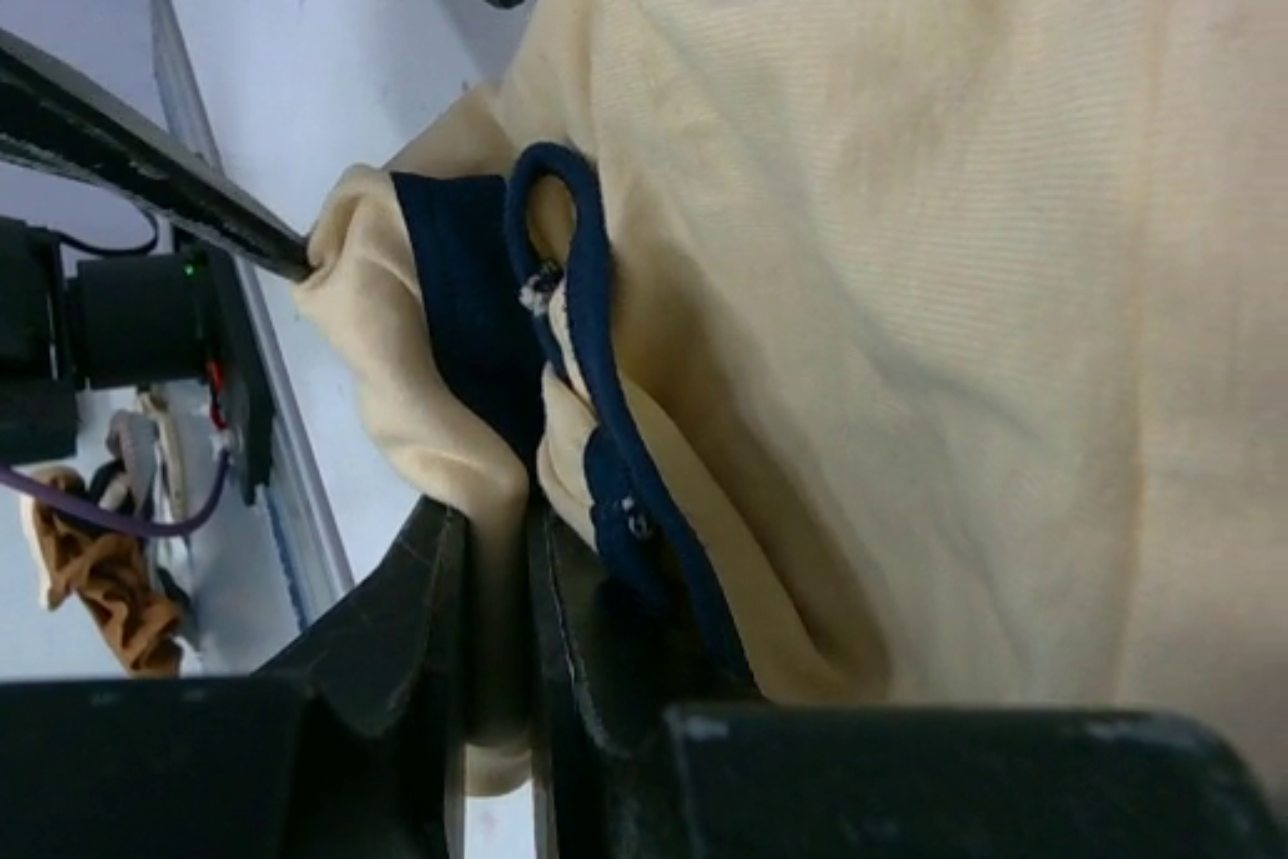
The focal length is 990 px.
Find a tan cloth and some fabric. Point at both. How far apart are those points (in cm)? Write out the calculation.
Tan cloth: pixel (103, 573), depth ≈ 77.1 cm
Fabric: pixel (884, 173), depth ≈ 7.4 cm
Gap across the image ≈ 41.0 cm
Depth gap = 77.1 - 7.4 = 69.7 cm
Straight-line distance = √(gap across the image² + depth gap²) = √(41.0² + 69.7²) = 80.9 cm
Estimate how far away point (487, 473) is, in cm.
12.5
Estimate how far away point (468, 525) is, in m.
0.12
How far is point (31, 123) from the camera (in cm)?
12.1
